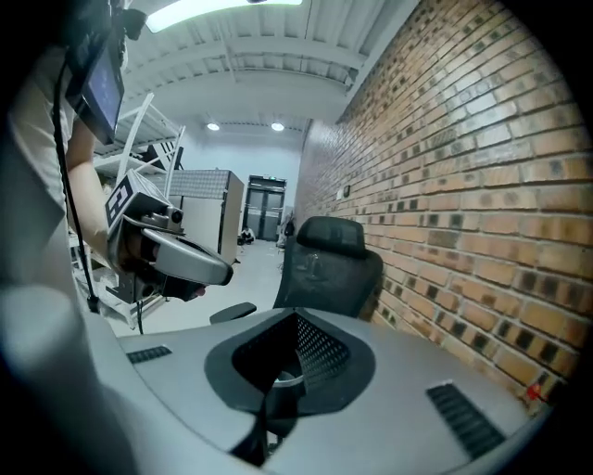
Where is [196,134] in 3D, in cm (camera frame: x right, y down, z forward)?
(-407.6, -419.6, 437.0)

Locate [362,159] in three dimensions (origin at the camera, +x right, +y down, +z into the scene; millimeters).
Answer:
(492, -551, 877)

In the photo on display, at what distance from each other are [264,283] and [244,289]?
405mm

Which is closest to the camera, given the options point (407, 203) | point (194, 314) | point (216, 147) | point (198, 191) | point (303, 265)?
point (407, 203)

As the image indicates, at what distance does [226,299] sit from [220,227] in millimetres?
1150

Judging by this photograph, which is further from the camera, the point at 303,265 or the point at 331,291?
the point at 303,265

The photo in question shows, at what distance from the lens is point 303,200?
10.612ft

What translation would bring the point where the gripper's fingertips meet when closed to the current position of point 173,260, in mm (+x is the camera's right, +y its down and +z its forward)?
(-114, -28, 6)

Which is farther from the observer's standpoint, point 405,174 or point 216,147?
point 216,147

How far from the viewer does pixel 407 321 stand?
0.40 meters

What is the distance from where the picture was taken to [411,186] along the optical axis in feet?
1.54

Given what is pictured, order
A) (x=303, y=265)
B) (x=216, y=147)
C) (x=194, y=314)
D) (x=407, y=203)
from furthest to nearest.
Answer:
(x=216, y=147)
(x=194, y=314)
(x=303, y=265)
(x=407, y=203)

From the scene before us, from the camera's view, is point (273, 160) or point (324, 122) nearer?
point (324, 122)

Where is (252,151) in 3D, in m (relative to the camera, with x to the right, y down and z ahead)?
(-1.727, -3.442, 5.116)

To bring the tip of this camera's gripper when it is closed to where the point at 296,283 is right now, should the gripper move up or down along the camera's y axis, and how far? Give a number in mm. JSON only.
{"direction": "down", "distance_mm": 198}

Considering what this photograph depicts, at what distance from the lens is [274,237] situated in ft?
18.16

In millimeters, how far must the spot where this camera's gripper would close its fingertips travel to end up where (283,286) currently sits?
674

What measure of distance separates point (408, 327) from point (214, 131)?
25.593 feet

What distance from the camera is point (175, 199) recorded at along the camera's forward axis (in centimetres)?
202.9

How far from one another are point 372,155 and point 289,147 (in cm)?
544.0

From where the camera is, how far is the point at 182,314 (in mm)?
1132

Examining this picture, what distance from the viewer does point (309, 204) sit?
251.6 centimetres

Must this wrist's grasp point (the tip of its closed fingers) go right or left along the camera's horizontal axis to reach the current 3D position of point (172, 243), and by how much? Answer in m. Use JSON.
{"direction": "left", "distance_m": 0.116}

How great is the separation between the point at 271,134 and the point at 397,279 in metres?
6.48

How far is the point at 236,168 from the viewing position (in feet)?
16.96

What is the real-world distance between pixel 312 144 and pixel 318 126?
1.500 ft

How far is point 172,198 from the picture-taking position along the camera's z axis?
6.643 feet
